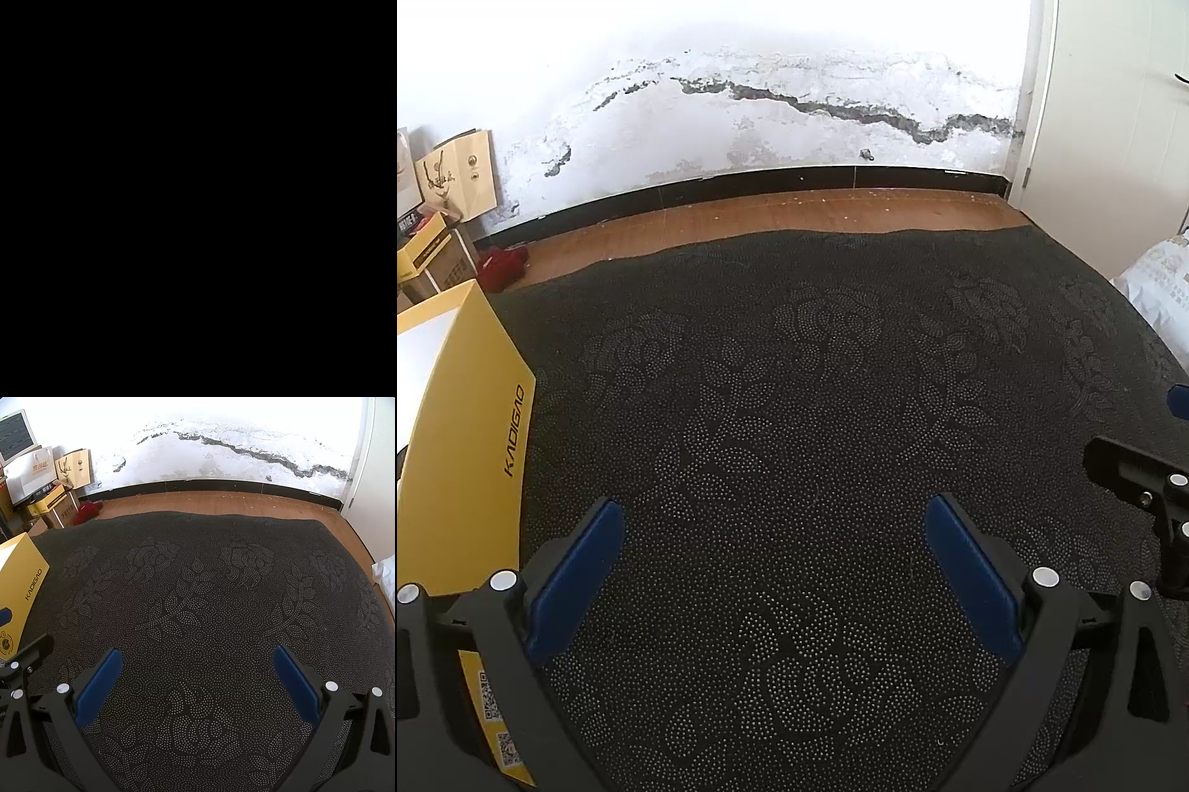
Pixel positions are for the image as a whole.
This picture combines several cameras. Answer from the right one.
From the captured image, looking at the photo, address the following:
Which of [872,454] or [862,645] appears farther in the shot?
[872,454]

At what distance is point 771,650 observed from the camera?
0.545 feet

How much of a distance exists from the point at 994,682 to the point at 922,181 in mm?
1764

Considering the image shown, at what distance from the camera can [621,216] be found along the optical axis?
1.322 metres

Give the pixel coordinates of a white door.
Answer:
(1135, 107)

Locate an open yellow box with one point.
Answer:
[472,435]

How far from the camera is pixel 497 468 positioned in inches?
7.18

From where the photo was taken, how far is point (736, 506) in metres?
0.215

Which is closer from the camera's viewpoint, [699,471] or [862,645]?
[862,645]

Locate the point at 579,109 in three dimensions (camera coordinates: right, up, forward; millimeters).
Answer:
(-737, 1020, 924)

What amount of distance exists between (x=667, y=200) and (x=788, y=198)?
479 mm

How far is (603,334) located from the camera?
0.982 ft

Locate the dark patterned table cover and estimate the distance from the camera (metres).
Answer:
[832, 391], 0.266 metres

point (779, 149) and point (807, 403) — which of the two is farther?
point (779, 149)

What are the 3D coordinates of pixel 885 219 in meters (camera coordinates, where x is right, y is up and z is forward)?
(0.348, 0.649, 1.294)

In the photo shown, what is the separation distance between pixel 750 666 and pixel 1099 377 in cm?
36.4

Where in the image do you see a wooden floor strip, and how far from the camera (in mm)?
[769,214], 1292 mm

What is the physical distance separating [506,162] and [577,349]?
141.7 cm

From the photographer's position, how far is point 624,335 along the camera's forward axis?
0.296 m

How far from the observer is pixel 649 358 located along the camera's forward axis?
280 millimetres

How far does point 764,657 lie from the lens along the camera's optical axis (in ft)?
0.538
